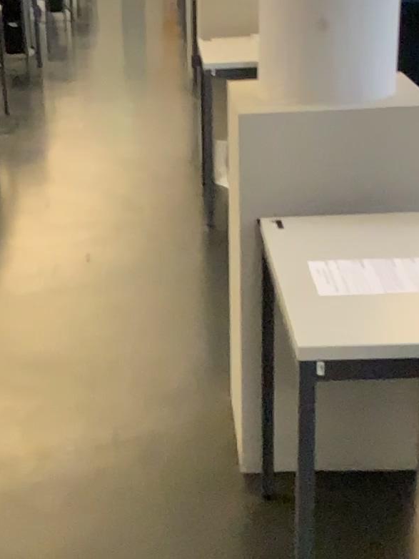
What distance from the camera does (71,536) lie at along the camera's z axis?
2.75m

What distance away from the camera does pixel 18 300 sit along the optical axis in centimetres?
438

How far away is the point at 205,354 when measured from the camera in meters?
3.83

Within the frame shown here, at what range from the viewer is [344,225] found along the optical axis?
259 cm

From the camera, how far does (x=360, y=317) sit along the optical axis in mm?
2106

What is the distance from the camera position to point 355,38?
2.73 m

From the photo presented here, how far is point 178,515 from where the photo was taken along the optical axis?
284 centimetres

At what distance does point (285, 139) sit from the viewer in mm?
2746

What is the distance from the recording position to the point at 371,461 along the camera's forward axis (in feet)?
9.63
